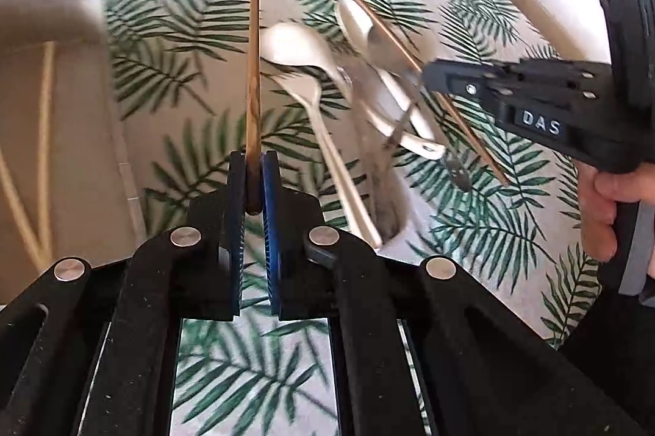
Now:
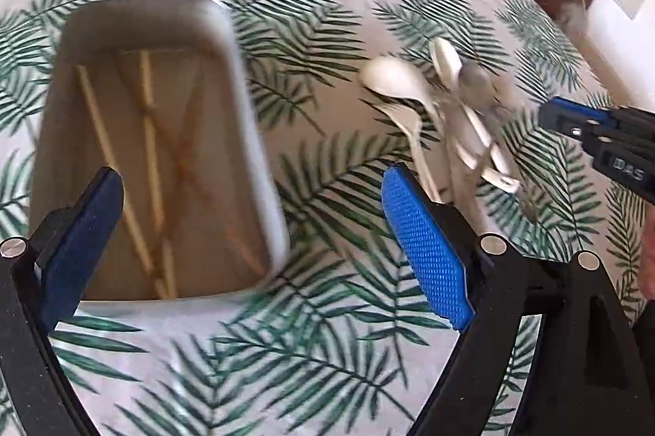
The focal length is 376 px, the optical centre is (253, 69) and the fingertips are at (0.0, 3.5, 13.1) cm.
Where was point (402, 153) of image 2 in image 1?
[303, 125]
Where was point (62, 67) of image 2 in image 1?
out of view
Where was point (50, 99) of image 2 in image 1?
out of view
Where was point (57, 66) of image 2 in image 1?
out of view
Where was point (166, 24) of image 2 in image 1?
[46, 14]
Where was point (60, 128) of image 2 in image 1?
out of view
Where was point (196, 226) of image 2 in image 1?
[80, 219]
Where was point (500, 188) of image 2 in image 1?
[422, 155]
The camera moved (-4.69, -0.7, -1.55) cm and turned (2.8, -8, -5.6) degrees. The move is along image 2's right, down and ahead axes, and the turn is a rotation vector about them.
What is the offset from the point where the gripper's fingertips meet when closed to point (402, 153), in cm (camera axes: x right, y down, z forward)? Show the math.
Match in image 1: (303, 125)
Lens distortion: too large to triangulate
Depth by eye ≈ 26.2 cm
Right of the camera ≈ 11.2 cm
Down from the camera ≈ 6.3 cm
From the fingertips = (right, down, depth) - fingertips = (11.2, 6.3, 26.2) - (0.0, 3.5, 13.1) = (11.2, 2.8, 13.1) cm
Is that point where the fingertips would close? no
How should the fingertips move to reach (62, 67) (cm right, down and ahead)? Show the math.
Match in image 1: out of view, so can't triangulate
Depth by eye ≈ 22.6 cm
Right of the camera ≈ -12.7 cm
Down from the camera ≈ -0.2 cm
From the fingertips = (right, down, depth) - fingertips = (-12.7, -0.2, 22.6) - (0.0, 3.5, 13.1) = (-12.7, -3.7, 9.5) cm
Is that point where the fingertips would close? no
